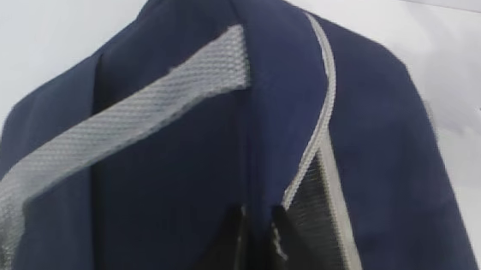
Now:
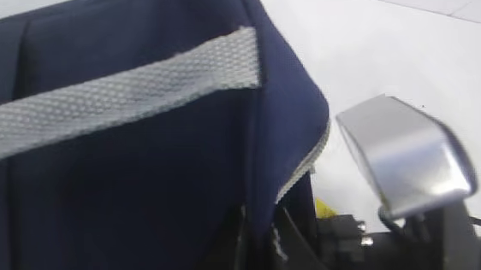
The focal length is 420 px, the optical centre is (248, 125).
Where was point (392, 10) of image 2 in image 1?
[442, 15]
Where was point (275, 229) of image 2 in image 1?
on the gripper
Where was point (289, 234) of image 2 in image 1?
on the gripper
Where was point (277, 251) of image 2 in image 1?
on the gripper
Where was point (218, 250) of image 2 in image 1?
on the gripper
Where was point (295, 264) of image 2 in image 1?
on the gripper
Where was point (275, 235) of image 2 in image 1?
on the gripper
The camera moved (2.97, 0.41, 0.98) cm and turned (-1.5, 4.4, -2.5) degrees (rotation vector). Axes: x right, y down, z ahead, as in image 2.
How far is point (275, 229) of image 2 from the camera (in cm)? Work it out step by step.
In image 1: it moves with the camera, so can't triangulate
Estimated depth ≈ 10.0 cm
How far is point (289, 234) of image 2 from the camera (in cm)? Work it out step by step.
In image 1: it moves with the camera, so can't triangulate
Estimated depth ≈ 9.8 cm
